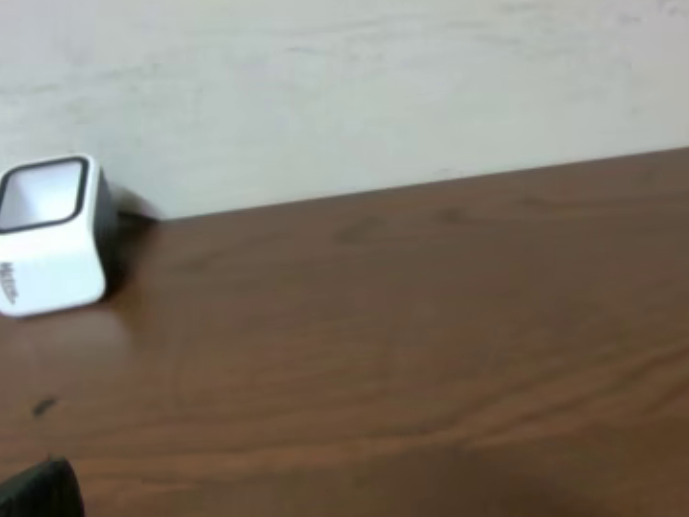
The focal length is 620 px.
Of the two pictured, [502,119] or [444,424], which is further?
[502,119]

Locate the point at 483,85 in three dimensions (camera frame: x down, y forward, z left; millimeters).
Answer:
(-158, 567, -128)

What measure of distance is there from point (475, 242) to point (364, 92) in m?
0.177

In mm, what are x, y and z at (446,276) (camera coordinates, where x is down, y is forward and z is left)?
(14, 457, -76)

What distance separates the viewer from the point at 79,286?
48.8cm

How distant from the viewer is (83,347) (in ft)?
1.465

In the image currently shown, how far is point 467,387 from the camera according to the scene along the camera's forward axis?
0.349m

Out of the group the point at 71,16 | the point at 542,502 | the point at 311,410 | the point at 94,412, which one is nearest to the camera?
the point at 542,502

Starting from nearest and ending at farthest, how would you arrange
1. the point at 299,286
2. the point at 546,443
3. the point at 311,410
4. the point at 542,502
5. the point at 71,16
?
the point at 542,502
the point at 546,443
the point at 311,410
the point at 299,286
the point at 71,16

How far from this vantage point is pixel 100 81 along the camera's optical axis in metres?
0.561

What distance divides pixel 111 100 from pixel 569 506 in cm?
49.7

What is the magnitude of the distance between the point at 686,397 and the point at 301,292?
26.6 centimetres

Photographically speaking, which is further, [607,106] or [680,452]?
[607,106]

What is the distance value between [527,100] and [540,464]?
14.95 inches

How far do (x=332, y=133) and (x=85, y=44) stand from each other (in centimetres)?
22.2

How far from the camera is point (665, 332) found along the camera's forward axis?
0.364 m

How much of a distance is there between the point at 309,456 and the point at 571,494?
13.1cm

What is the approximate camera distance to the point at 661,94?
0.573m

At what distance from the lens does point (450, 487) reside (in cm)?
29.0

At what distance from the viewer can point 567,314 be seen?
0.395m

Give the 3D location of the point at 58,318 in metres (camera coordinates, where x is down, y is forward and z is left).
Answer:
(0.047, 0.487, 0.218)

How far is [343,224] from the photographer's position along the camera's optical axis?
55.7 cm

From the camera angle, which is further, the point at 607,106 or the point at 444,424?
the point at 607,106
